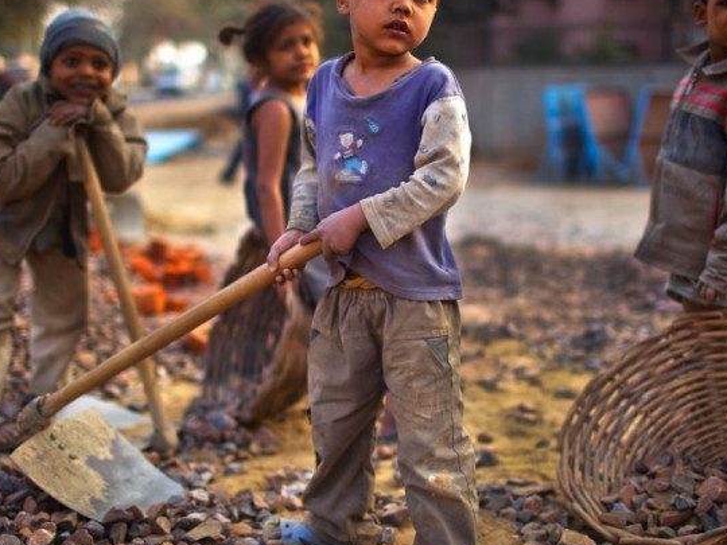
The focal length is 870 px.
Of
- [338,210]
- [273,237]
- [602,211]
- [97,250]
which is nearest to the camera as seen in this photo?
[338,210]

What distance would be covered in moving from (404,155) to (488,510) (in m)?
1.39

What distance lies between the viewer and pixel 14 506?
285 centimetres

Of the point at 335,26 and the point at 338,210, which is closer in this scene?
the point at 338,210

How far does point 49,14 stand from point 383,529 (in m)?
21.3

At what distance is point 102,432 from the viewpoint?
3.18 metres

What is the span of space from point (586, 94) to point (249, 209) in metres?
9.02

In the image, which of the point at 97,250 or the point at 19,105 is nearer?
the point at 19,105

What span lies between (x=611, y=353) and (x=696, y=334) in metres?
1.69

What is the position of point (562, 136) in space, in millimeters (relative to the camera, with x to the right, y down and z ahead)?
(2785, -1907, 12104)

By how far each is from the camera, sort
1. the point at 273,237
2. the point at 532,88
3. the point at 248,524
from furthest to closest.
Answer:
1. the point at 532,88
2. the point at 273,237
3. the point at 248,524

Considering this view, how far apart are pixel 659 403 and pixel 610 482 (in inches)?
14.8

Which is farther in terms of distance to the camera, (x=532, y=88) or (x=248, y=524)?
(x=532, y=88)

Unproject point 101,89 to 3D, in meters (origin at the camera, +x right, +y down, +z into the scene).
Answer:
(-1.03, -0.72, 3.45)

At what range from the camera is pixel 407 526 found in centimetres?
302

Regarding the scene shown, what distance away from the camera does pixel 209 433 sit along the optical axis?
3.73 meters

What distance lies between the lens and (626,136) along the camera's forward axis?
1228cm

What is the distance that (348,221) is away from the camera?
2.28 meters

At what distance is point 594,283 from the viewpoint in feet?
20.6

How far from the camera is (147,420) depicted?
12.9ft

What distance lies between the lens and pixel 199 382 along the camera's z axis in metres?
4.60

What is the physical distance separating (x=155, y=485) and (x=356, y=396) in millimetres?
993

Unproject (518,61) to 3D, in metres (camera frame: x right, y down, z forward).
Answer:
(2.75, -3.73, 15.27)
